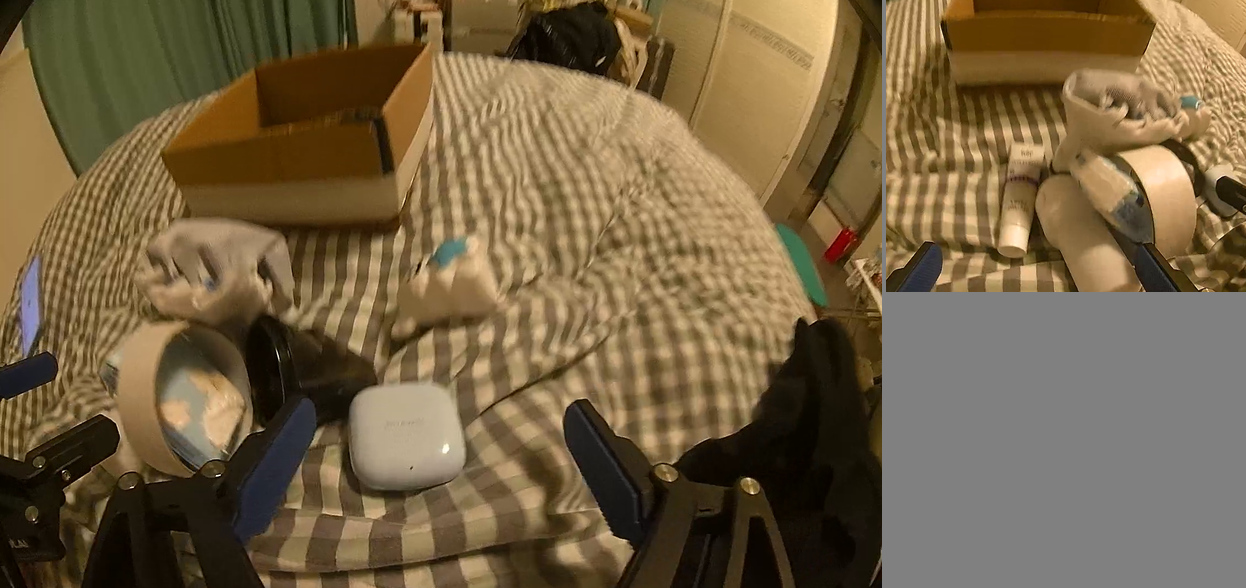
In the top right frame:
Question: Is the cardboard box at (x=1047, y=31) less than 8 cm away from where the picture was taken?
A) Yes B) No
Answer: B

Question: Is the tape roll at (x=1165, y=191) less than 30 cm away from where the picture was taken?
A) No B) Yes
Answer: B

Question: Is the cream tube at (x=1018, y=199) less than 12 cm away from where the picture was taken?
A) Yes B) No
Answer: B

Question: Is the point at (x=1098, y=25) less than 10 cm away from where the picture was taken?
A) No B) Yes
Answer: A

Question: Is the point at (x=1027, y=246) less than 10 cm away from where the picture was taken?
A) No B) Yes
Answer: A

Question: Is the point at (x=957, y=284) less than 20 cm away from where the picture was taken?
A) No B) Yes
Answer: B

